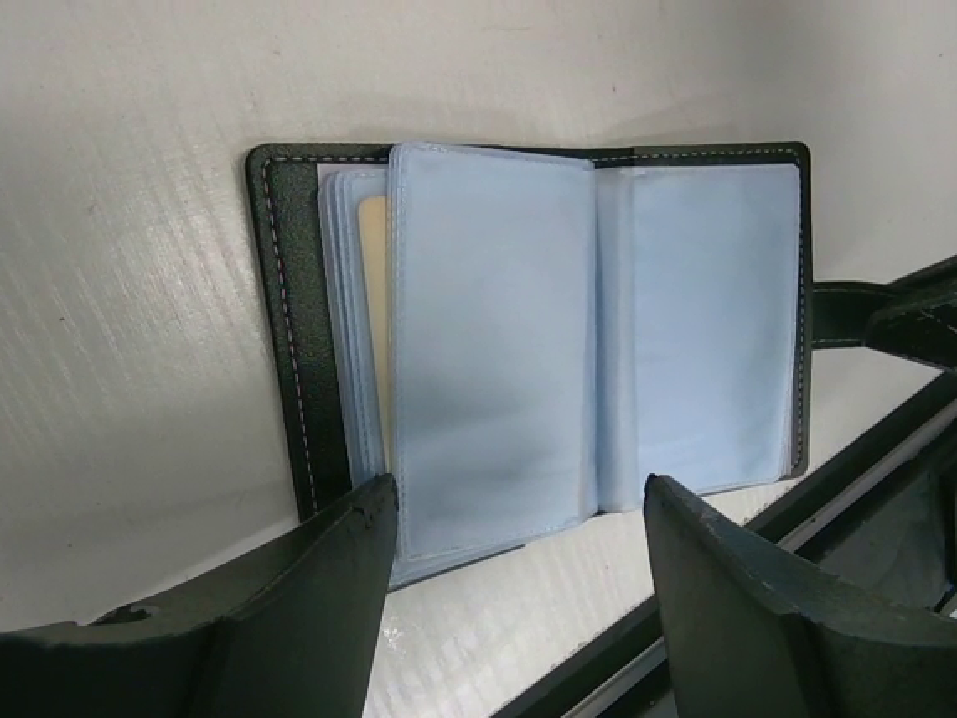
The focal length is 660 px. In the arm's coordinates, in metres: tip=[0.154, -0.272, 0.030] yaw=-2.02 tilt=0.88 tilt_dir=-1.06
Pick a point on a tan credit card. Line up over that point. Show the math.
Tan credit card: pixel (374, 208)
Spot straight below the gripper: (486, 474)
Offset right in the image ≈ -0.026 m
Offset up in the image ≈ 0.060 m
Image right, in the arm's axes = (cos(yaw), sin(yaw)) = (cos(-2.02), sin(-2.02)) = (-0.434, -0.901)
Image up, in the arm's axes = (-sin(yaw), cos(yaw)) = (0.901, -0.434)
Move = offset right × image right + offset up × image up = -0.026 × (-0.434, -0.901) + 0.060 × (0.901, -0.434) = (0.065, -0.003) m
New position = tip + move = (0.154, -0.272) + (0.065, -0.003) = (0.219, -0.275) m
Distance to move = √(0.065² + (-0.003)²) = 0.065 m
Lined up before moving (within 0.02 m)? 0.065 ≥ 0.02, so no
